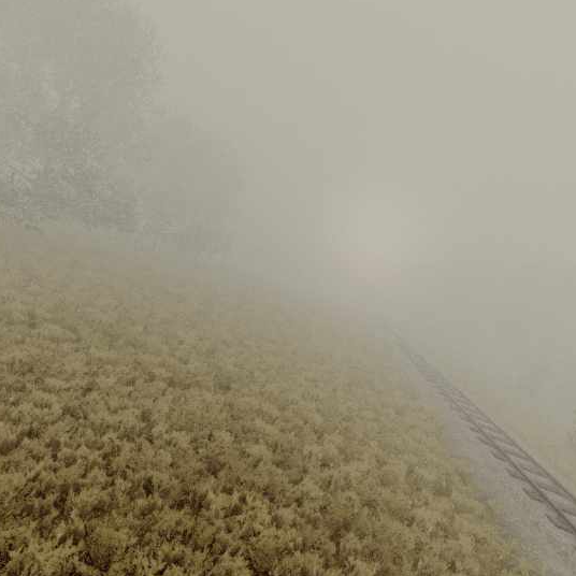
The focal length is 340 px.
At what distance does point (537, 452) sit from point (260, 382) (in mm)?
15536

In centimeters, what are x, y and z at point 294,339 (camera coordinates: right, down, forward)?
(49, 347, 2280)

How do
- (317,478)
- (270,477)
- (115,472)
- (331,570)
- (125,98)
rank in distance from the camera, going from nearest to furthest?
(331,570)
(115,472)
(270,477)
(317,478)
(125,98)

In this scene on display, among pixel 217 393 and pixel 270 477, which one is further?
pixel 217 393

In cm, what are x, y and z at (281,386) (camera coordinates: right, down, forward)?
(-26, 384, 1315)

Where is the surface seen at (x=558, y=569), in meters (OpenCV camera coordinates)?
(6.27, 6.53, 7.50)

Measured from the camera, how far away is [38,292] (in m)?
14.0

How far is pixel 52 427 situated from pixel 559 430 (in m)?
29.0

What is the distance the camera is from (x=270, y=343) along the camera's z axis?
1845cm

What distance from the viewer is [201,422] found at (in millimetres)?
8651

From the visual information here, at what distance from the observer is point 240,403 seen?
33.0ft

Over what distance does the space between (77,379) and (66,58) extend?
77.4 ft

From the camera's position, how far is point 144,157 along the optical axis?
29.2m

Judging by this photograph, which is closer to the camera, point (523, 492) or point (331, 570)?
point (331, 570)

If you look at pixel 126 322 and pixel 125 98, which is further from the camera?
pixel 125 98

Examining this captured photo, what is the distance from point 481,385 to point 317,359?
19.9 meters

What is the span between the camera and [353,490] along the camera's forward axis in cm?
821

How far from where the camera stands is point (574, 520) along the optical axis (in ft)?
32.2

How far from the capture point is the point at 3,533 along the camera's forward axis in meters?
4.41

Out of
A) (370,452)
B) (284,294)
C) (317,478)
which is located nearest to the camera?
(317,478)
